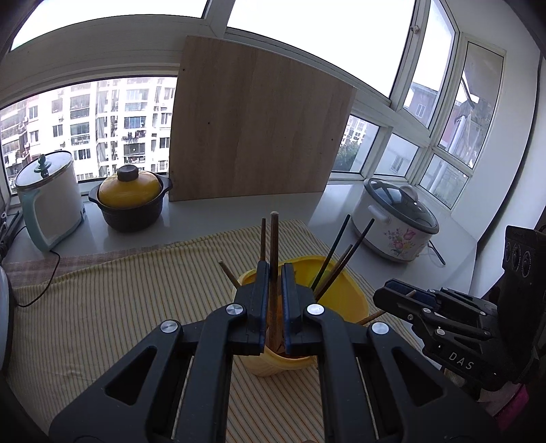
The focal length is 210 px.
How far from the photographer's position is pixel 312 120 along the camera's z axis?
0.582 m

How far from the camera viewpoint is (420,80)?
0.855m

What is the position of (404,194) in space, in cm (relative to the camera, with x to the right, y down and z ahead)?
(38.0, -6.2, 52.4)

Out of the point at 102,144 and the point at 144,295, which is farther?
the point at 102,144

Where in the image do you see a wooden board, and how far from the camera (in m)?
(256, 130), 0.515 m

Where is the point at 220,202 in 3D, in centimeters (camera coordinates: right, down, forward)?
(-14.3, -3.6, 56.1)

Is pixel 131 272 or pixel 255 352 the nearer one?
pixel 255 352

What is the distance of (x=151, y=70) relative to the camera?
335 mm

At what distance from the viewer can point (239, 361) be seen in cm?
24.6

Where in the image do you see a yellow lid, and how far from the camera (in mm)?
(131, 198), 341 mm

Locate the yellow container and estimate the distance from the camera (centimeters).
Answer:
(344,290), 24.7 centimeters

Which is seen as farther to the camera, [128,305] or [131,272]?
[131,272]

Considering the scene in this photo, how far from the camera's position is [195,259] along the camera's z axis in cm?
37.4

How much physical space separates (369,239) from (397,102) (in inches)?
30.84

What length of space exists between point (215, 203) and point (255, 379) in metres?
0.432

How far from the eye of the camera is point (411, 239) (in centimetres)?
45.9

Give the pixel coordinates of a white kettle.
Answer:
(47, 194)

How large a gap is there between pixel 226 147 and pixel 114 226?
0.328 m

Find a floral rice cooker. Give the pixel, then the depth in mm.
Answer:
[395, 222], 461 mm

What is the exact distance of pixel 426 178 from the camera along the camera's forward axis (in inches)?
55.92

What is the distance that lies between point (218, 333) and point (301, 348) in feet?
0.101

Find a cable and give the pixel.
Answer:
(42, 293)

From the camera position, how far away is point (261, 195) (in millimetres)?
649
